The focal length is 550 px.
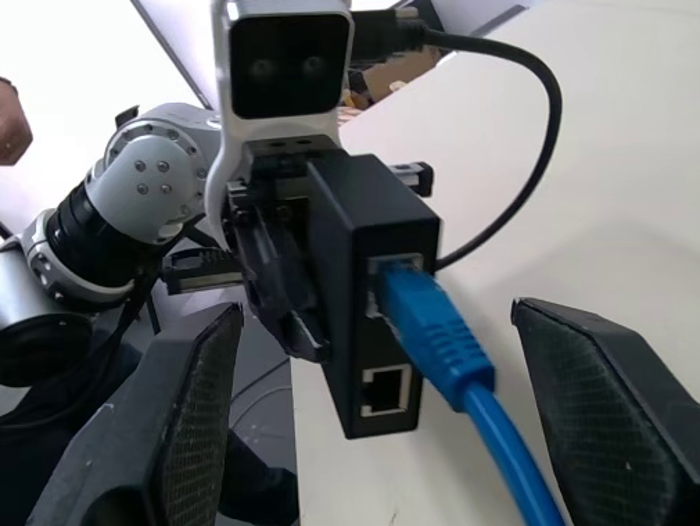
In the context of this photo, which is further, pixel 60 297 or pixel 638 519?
pixel 60 297

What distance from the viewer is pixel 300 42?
16.1 cm

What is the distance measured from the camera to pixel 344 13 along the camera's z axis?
0.157 m

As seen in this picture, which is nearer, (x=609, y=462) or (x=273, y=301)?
(x=609, y=462)

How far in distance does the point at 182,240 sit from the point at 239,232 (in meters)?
0.142

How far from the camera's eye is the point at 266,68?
0.165 meters

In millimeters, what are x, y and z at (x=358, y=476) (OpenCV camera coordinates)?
(4, 98, 251)

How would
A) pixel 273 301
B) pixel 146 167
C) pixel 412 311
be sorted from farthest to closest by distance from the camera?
pixel 146 167, pixel 273 301, pixel 412 311

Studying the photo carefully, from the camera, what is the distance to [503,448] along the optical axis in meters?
0.070

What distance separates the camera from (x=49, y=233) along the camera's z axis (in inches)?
11.22

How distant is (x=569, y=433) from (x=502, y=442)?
0.060ft

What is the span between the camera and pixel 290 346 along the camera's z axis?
6.02 inches

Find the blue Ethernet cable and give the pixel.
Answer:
[442,340]

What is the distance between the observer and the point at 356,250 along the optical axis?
0.381 ft

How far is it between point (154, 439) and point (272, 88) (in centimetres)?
13.3

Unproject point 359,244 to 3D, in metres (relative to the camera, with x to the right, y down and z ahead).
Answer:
(0.002, -0.004, 0.116)

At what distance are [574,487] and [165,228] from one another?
9.68 inches

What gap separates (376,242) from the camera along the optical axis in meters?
0.116
